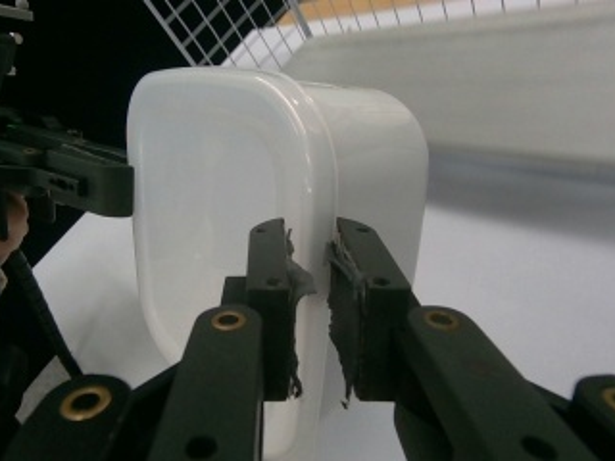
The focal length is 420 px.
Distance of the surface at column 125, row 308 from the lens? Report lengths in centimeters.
Close to 37.8 centimeters.
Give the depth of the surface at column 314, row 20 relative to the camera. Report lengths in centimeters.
Around 56.0 centimeters.
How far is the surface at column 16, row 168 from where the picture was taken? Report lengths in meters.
Its depth is about 0.181 meters.
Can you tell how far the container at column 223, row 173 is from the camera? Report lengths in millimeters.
Roughly 144 millimeters from the viewpoint.
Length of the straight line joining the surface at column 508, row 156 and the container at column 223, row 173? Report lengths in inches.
They're about 8.1 inches apart.
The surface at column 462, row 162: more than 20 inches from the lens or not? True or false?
false
